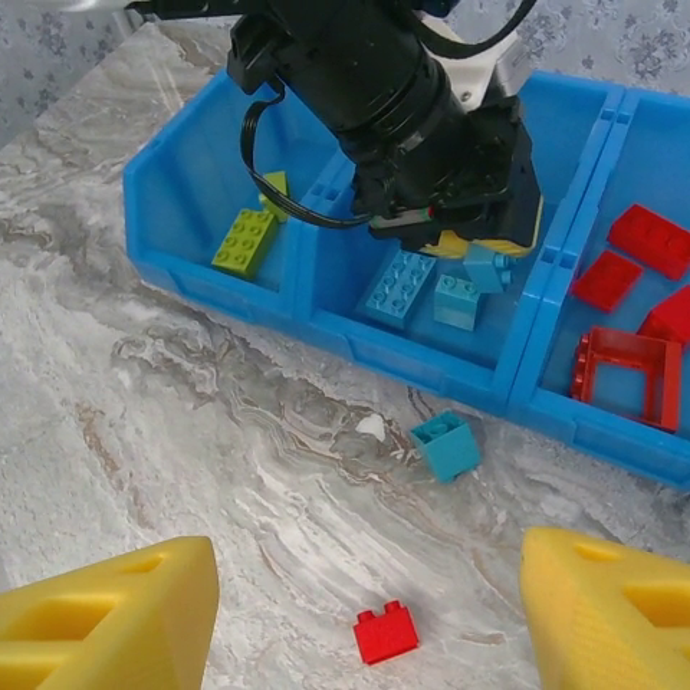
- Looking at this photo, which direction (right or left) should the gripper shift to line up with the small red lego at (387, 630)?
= right
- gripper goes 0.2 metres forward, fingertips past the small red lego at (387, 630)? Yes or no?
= Yes
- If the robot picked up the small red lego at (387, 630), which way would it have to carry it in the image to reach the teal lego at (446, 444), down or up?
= up
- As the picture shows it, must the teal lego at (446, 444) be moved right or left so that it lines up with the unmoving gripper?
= left
